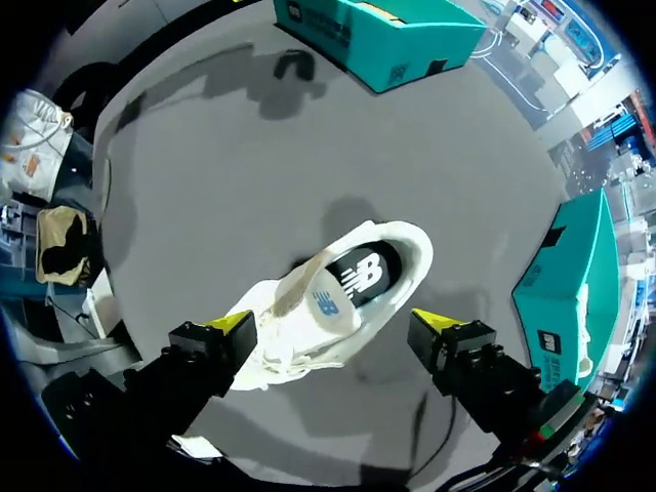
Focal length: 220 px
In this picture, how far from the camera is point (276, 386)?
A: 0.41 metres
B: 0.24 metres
B
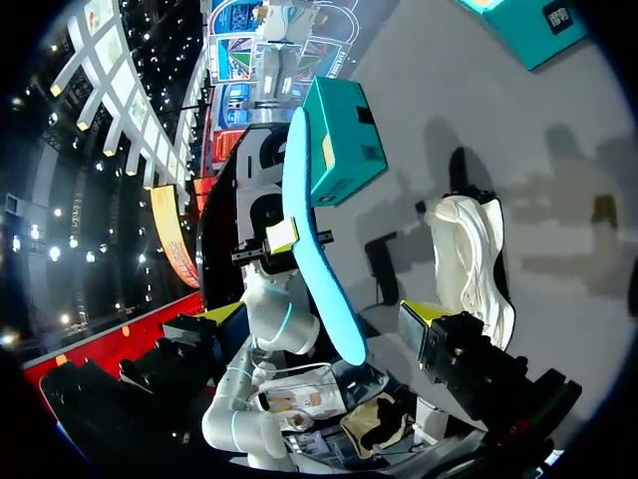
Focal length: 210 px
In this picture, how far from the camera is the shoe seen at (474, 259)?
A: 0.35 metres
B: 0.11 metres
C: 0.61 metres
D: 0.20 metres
D
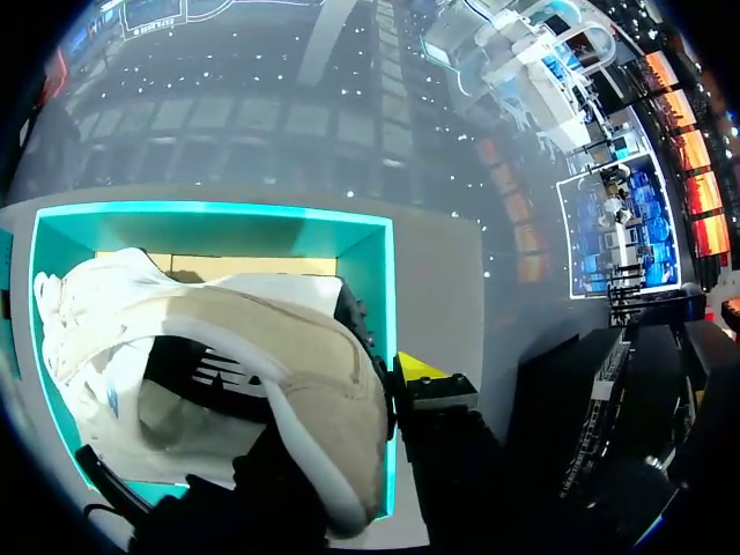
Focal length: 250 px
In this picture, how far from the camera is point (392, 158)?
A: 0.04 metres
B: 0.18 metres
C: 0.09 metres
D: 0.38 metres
D
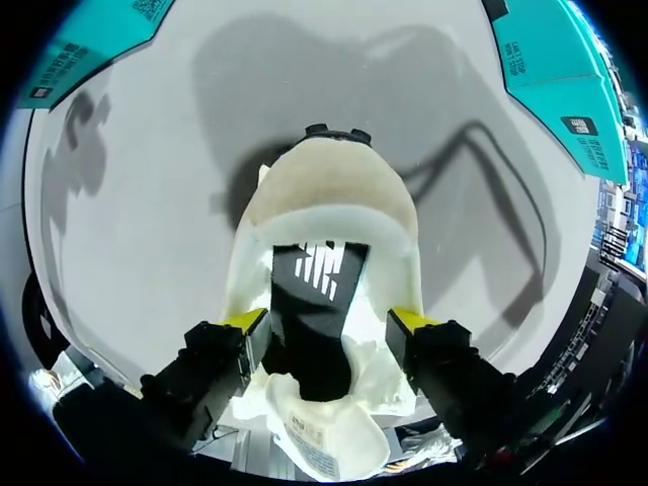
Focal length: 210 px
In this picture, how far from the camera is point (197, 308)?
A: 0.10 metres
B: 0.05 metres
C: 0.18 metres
C
